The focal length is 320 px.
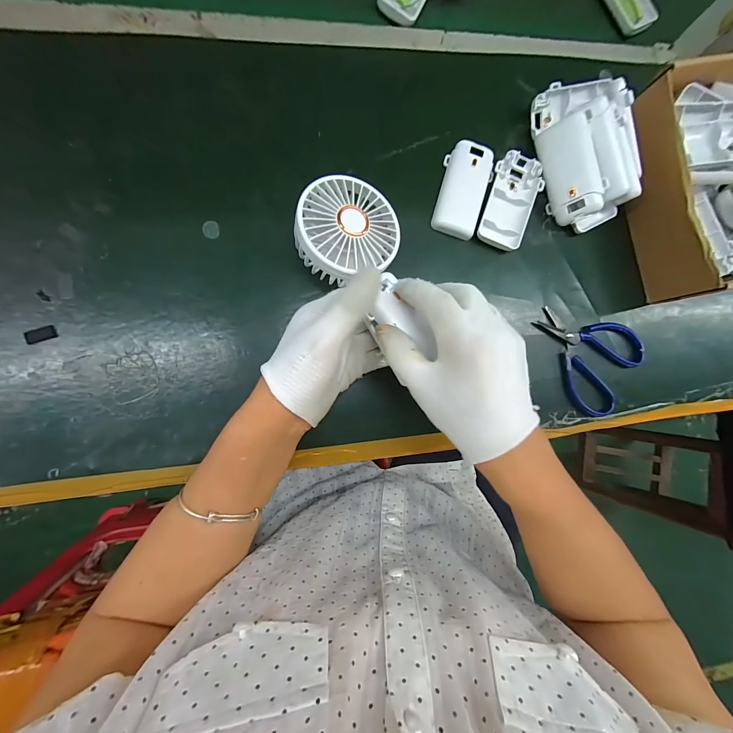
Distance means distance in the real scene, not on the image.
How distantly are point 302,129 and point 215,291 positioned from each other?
0.575ft

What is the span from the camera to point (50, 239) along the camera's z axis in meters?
0.275

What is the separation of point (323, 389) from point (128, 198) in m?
0.260

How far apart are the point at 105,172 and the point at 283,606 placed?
391 millimetres

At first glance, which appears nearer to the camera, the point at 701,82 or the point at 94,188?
the point at 94,188

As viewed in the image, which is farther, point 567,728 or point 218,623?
point 218,623

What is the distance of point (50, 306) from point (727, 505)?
1.093m

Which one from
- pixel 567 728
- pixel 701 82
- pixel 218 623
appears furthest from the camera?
pixel 701 82

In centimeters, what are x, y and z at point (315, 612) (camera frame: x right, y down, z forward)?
(-3.3, 15.8, 20.4)

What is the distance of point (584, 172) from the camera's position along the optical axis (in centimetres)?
30.3

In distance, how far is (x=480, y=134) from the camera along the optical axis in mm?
331

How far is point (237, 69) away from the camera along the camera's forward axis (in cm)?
29.6

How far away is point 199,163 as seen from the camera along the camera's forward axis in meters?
0.297

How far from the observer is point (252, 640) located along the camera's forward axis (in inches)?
7.37

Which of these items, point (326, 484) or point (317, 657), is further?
point (326, 484)

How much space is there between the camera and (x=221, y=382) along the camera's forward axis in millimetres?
293

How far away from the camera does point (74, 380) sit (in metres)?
0.274

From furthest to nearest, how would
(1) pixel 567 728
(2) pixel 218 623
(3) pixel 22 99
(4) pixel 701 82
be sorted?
1. (4) pixel 701 82
2. (3) pixel 22 99
3. (2) pixel 218 623
4. (1) pixel 567 728

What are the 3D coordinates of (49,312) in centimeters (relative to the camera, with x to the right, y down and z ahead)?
(-27.1, -4.6, 27.2)

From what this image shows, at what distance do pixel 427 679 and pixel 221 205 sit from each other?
0.386m

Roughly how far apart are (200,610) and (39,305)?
27.9 cm

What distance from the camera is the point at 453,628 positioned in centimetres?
20.7

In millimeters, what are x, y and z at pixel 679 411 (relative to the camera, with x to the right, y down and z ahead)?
(344, 49, 349)
